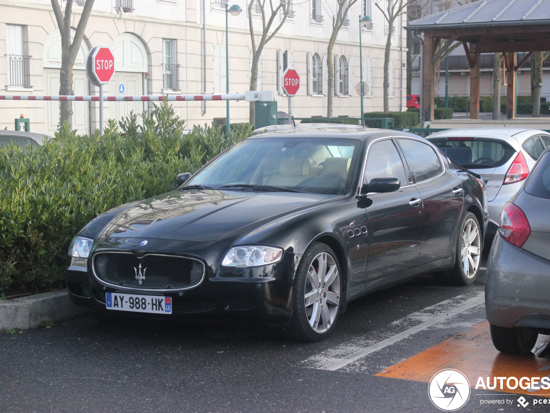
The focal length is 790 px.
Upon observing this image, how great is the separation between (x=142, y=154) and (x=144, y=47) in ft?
86.7

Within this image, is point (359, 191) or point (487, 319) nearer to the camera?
point (487, 319)

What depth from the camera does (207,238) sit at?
5168mm

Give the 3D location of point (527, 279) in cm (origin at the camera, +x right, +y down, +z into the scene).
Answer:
(142, 41, 444)

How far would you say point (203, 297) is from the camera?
16.6ft

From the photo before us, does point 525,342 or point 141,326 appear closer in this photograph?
point 525,342

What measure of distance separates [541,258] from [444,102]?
215 ft

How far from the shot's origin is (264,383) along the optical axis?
4.55 metres

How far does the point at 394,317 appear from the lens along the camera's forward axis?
6133 mm

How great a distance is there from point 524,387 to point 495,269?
0.68 meters

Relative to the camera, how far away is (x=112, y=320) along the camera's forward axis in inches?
235

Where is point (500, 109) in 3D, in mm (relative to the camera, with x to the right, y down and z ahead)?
(17805, -7644, 62008)

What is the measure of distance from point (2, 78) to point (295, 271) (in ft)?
81.2

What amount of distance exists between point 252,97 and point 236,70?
86.0ft

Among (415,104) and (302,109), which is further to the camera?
(415,104)

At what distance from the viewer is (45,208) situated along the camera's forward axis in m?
6.19

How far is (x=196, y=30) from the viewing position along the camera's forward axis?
3559cm

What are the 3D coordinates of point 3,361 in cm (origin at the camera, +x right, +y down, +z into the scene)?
(-175, 100, 506)

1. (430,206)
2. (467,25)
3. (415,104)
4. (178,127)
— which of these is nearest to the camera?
(430,206)

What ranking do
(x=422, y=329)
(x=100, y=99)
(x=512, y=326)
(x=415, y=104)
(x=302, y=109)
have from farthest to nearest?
1. (x=415, y=104)
2. (x=302, y=109)
3. (x=100, y=99)
4. (x=422, y=329)
5. (x=512, y=326)

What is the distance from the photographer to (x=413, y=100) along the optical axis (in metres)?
58.0

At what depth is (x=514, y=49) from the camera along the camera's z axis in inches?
1042

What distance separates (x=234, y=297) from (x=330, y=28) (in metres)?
41.6
